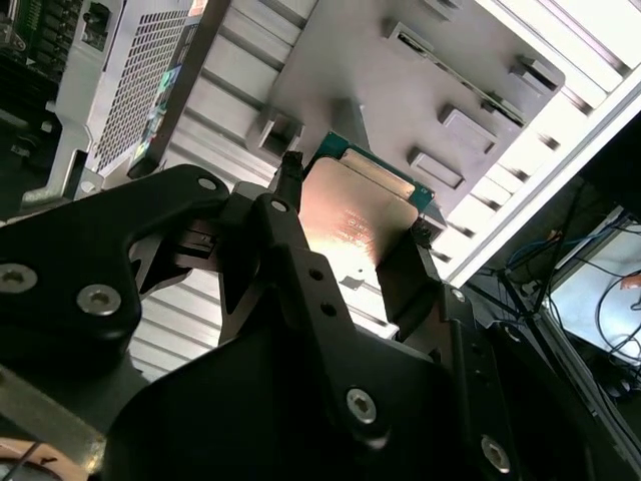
Report the depth value at the spot at (346, 166). [centimeters] Leave out the unit.
13.2
Estimate how far from the lens the spot at (58, 291) is. [centimeters] Leave out the unit.
6.2
Distance of the spot at (112, 268) from the lens (centimeters)? Leave out the unit.
7.0
Which would the camera see as farther away: the spot at (211, 245) or the spot at (436, 149)?
spot at (436, 149)
